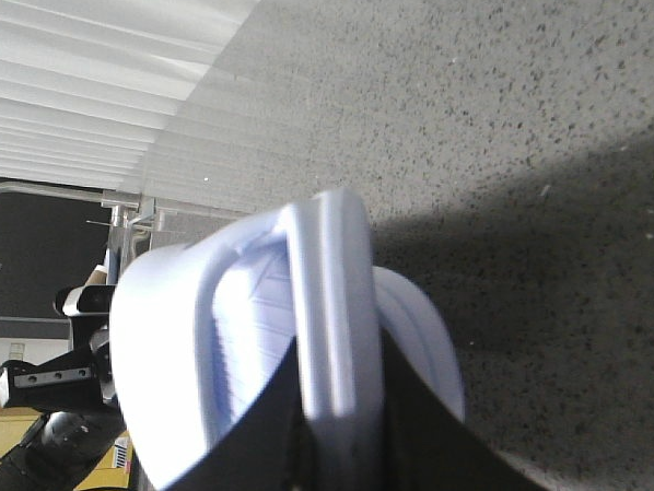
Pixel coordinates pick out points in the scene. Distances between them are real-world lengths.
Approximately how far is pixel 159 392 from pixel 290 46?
0.400 metres

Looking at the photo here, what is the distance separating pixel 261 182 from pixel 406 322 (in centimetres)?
36.4

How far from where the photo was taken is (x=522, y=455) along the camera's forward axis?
0.647ft

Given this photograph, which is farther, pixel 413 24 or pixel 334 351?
pixel 413 24

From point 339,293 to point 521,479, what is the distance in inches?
1.47

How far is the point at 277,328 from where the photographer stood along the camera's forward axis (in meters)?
0.140

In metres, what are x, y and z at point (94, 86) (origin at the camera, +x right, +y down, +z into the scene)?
(-0.377, -0.258, 0.876)

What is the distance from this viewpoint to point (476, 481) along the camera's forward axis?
0.212 feet

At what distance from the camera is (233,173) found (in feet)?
1.978

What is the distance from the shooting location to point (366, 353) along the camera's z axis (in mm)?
88

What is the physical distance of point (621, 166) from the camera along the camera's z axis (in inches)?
7.04

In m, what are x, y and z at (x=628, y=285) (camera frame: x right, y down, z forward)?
(0.095, 0.013, 0.171)

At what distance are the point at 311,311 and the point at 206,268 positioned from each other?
2.29 inches

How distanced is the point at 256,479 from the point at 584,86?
0.615ft

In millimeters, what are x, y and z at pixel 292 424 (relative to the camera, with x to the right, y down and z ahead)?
(-5, 25, 78)

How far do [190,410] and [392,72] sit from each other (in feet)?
0.795

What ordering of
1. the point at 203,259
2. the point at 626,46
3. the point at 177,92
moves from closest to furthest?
1. the point at 203,259
2. the point at 626,46
3. the point at 177,92

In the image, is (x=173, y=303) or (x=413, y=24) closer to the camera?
(x=173, y=303)

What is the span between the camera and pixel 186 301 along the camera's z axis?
14.1 cm

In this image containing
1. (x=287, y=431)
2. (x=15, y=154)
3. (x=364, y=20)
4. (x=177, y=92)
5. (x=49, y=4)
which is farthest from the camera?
(x=15, y=154)

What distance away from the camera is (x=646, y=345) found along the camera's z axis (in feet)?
0.534

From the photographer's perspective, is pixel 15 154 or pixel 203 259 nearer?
pixel 203 259

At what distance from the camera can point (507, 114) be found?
22.9 centimetres
